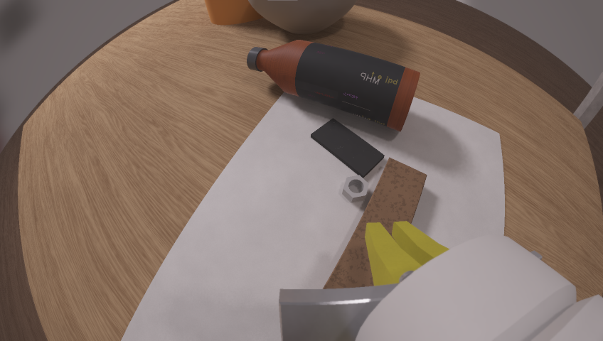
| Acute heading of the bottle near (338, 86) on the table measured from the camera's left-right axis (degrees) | 28 |
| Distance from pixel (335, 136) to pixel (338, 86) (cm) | 4.8 |
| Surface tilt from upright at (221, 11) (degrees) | 1 |
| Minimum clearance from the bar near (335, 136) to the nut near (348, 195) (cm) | 0.5 |
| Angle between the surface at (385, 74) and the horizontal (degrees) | 23 |
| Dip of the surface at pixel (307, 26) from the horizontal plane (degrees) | 46 |
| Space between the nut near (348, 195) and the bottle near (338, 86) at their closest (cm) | 6.0 |
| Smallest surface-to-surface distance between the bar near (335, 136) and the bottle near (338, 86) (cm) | 1.1 |
